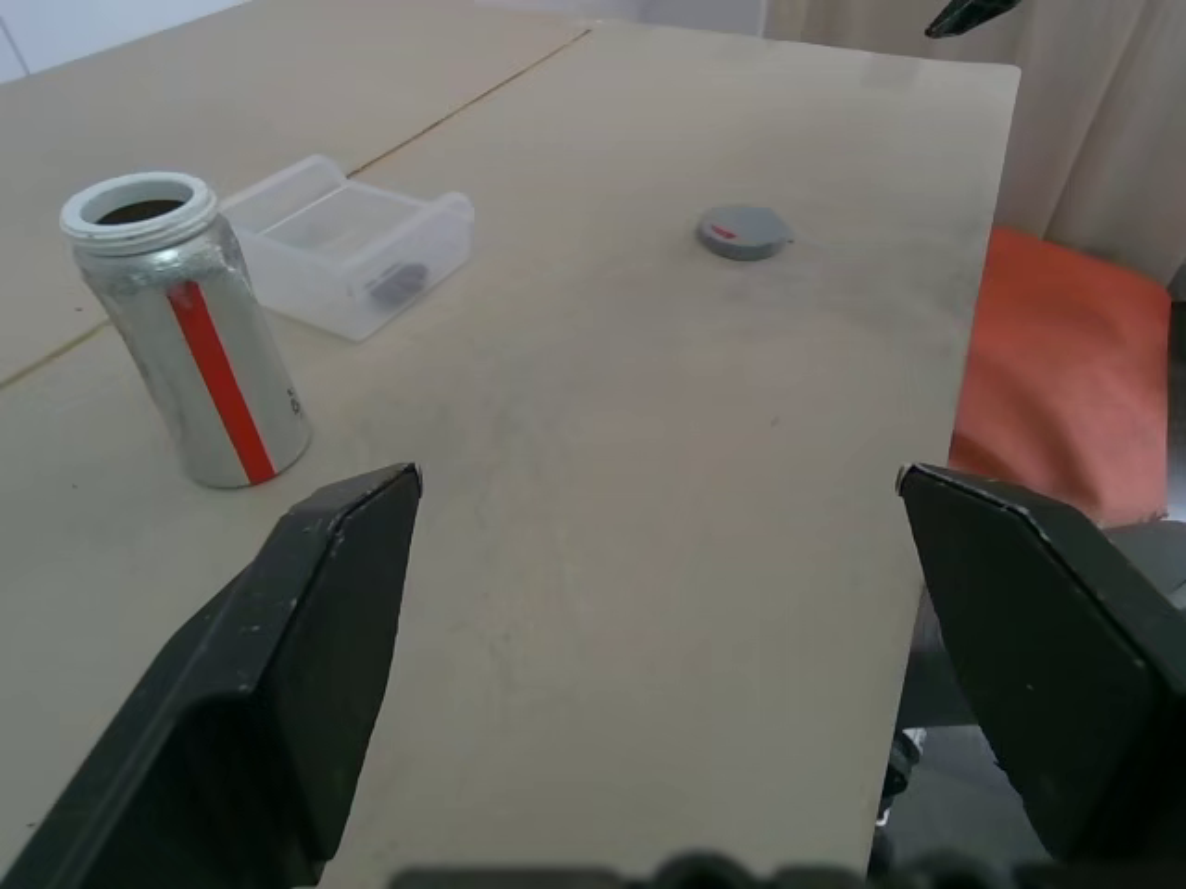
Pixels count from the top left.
Query: If you traced a finger across the picture starting from its right side, would it hit the round grey screw lid after the frosted red-striped jar?
Result: no
Query: Which side of the image has the frosted red-striped jar in it, right or left?
Result: left
Query: If the camera fired its flash, would the round grey screw lid catch less of that light than the frosted red-striped jar?
Result: yes
